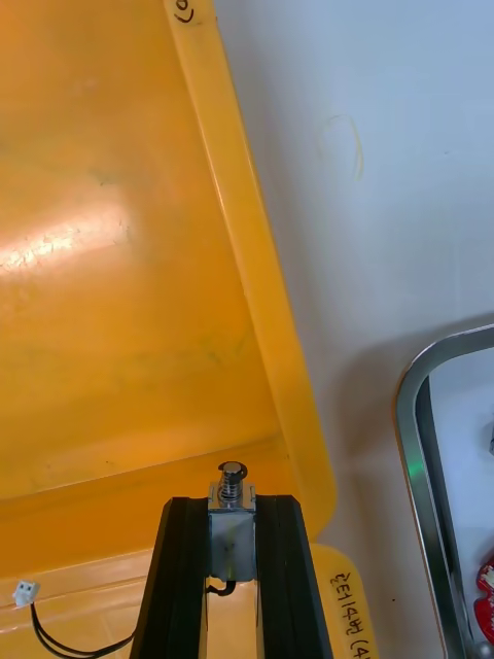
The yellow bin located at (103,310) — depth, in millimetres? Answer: 229 millimetres
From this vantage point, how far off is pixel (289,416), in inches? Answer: 6.6 inches
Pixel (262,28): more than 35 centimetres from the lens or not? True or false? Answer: false
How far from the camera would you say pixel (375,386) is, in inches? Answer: 9.3 inches
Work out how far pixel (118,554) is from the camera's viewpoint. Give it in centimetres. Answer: 18.7 centimetres
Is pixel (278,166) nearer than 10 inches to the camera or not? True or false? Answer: true
